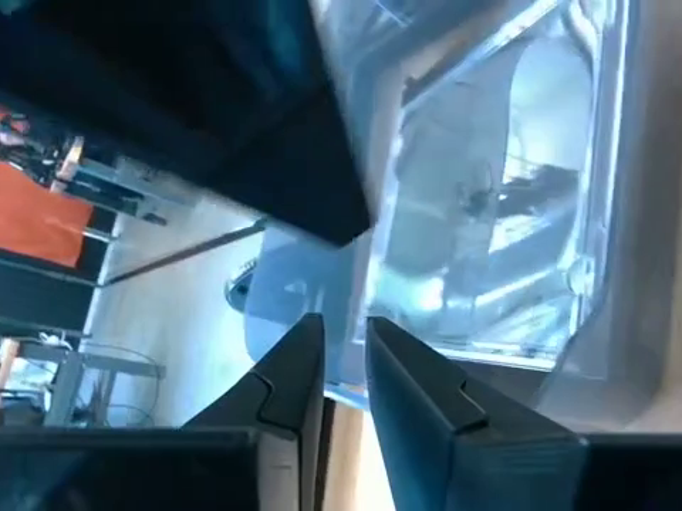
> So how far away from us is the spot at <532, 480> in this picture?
44 millimeters
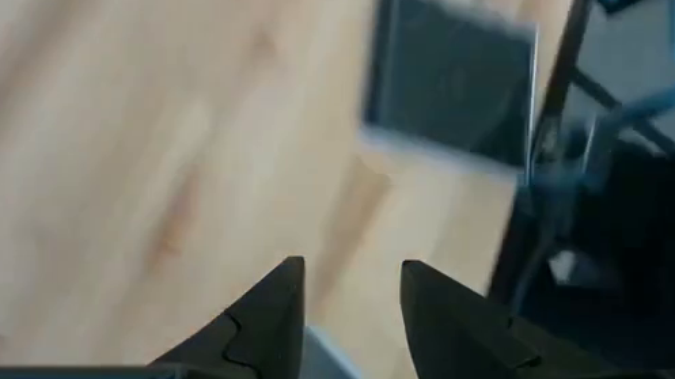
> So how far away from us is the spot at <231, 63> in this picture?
286 millimeters
